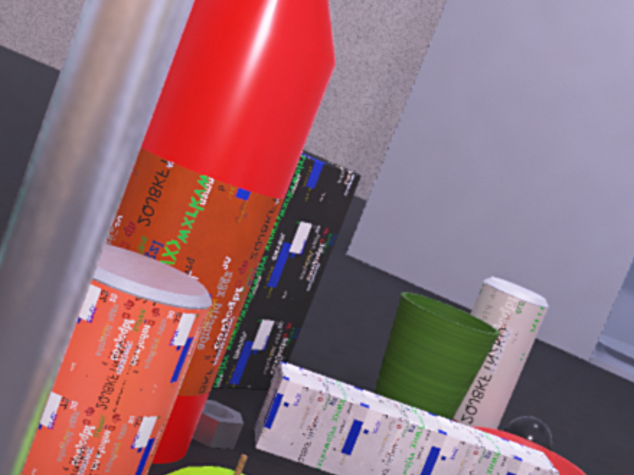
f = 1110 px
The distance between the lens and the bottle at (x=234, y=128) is 22.2 inches.
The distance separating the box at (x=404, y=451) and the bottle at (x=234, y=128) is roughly 9.6 inches.
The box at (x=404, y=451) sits 27.0 inches from the camera.
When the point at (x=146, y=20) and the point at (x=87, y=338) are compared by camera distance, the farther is the point at (x=87, y=338).
